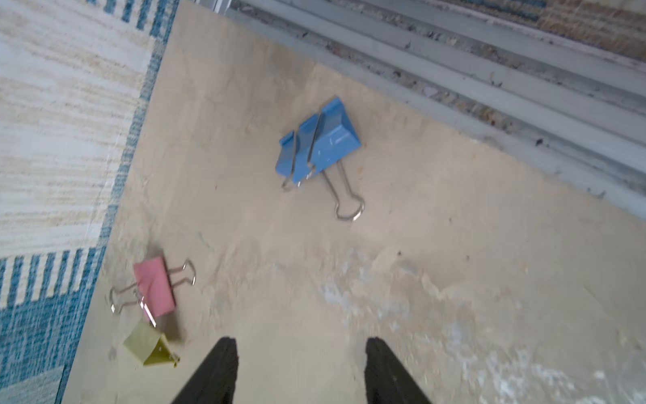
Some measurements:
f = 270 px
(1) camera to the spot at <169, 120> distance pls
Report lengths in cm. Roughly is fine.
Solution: 25 centimeters.
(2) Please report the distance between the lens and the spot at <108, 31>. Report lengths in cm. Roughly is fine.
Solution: 24 centimeters.
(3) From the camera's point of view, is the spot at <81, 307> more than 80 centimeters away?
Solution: No.
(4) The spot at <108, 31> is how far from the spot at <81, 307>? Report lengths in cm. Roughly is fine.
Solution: 35 centimeters.
